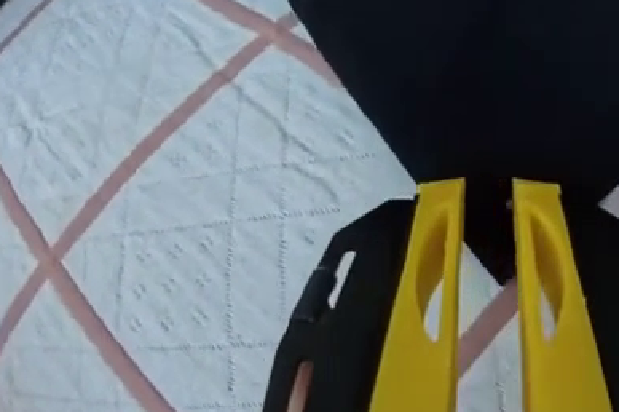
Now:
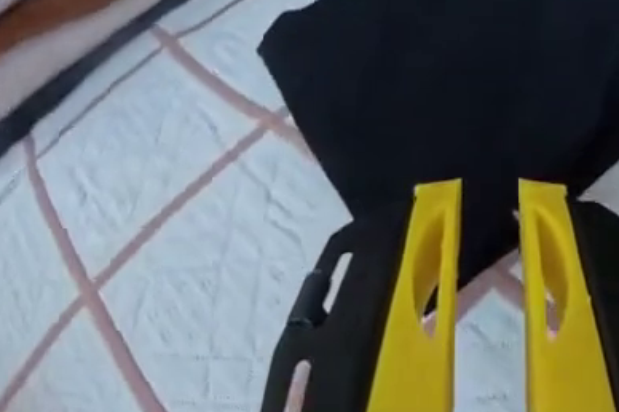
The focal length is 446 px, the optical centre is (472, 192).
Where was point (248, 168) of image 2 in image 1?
[248, 93]
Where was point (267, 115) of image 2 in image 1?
[267, 25]
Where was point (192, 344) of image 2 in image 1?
[202, 328]
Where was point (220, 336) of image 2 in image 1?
[240, 316]
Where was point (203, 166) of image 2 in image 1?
[185, 91]
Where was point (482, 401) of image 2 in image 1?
hidden
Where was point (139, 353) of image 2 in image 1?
[131, 343]
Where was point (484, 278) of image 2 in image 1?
hidden
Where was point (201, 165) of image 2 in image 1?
[183, 89]
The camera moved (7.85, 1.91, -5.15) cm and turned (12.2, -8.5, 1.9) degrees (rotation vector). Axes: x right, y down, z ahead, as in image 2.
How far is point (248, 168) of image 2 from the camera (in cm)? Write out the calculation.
Same point in image 1: (248, 93)
Lens distortion: too large to triangulate
Depth by eye: about 33.3 cm
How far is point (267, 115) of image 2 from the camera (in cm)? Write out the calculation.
Same point in image 1: (267, 25)
Lens distortion: too large to triangulate
Depth by eye: about 36.3 cm
